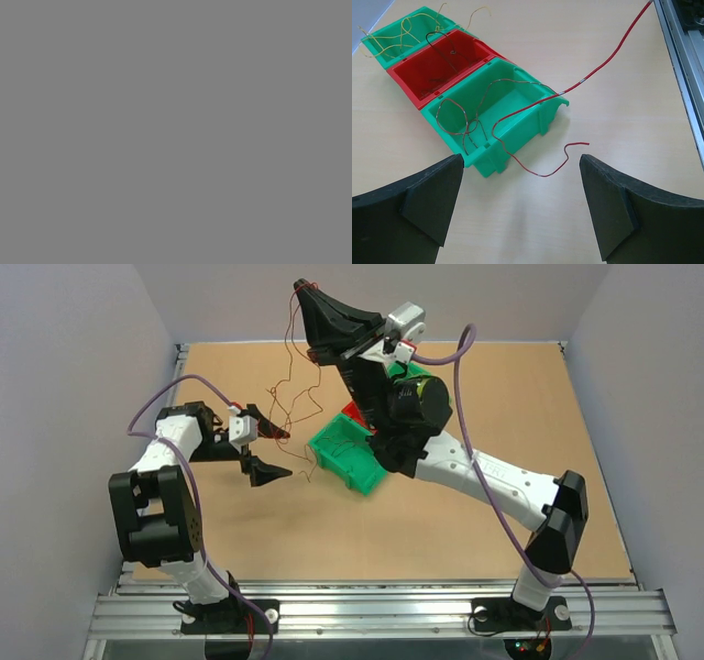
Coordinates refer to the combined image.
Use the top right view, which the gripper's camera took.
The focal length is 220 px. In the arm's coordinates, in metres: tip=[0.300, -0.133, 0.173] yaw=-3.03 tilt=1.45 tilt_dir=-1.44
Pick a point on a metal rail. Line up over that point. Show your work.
Metal rail: at (682, 61)
Going straight down, the gripper lands at: (541, 211)
Gap right in the image ≈ 0.275 m
Gap up in the image ≈ 0.264 m
Image right, in the arm's axes = (cos(yaw), sin(yaw)) = (cos(-3.03), sin(-3.03)) = (-0.994, -0.111)
Image up, in the arm's axes = (-sin(yaw), cos(yaw)) = (0.111, -0.994)
Move = gap right * image right + gap up * image up = 0.275 * (-0.994, -0.111) + 0.264 * (0.111, -0.994) = (-0.244, -0.293) m
Target = tip + move = (0.300, -0.133) + (-0.244, -0.293) = (0.056, -0.426) m
Length of the move = sqrt((-0.244)^2 + (-0.293)^2) = 0.381 m
Lined up before the move (within 0.02 m)? 0.381 >= 0.02, so no
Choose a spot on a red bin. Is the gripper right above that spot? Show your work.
Red bin: at (443, 77)
Going straight down, the gripper lands at: (541, 211)
Gap right in the image ≈ -0.181 m
Gap up in the image ≈ 0.252 m
Image right, in the arm's axes = (cos(yaw), sin(yaw)) = (cos(-3.03), sin(-3.03)) = (-0.994, -0.111)
Image up, in the arm's axes = (-sin(yaw), cos(yaw)) = (0.111, -0.994)
Move = gap right * image right + gap up * image up = -0.181 * (-0.994, -0.111) + 0.252 * (0.111, -0.994) = (0.208, -0.230) m
Target = tip + move = (0.300, -0.133) + (0.208, -0.230) = (0.508, -0.363) m
Length of the move = sqrt(0.208^2 + (-0.230)^2) = 0.310 m
Lined up (within 0.02 m)? 0.310 >= 0.02, so no
